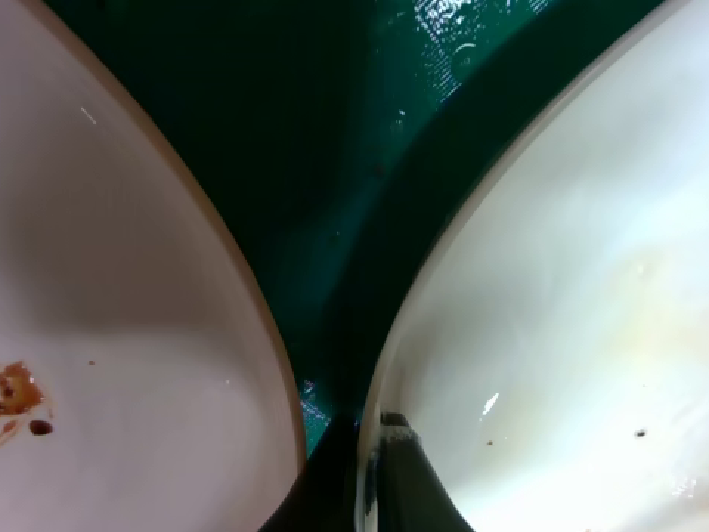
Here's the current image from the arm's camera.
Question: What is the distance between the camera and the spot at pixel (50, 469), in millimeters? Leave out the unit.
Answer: 100

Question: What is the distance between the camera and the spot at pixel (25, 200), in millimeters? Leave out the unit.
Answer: 79

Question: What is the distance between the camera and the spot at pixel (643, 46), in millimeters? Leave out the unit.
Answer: 78

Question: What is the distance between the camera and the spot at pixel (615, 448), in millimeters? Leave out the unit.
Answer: 118

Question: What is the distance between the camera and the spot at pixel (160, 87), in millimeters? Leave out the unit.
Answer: 75

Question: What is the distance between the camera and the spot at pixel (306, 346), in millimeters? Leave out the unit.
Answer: 97

